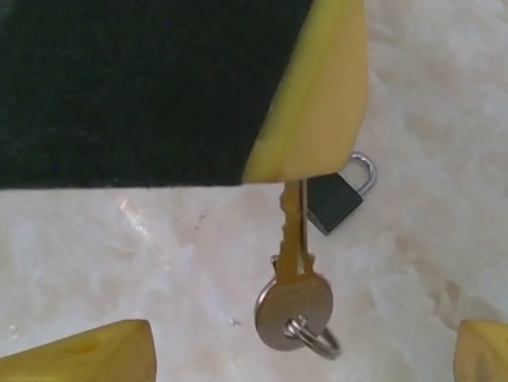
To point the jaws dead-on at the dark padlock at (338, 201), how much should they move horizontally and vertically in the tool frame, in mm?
20 mm right, then 78 mm down

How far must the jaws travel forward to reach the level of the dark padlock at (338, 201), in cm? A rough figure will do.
18 cm

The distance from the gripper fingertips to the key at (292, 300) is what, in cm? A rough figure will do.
1 cm

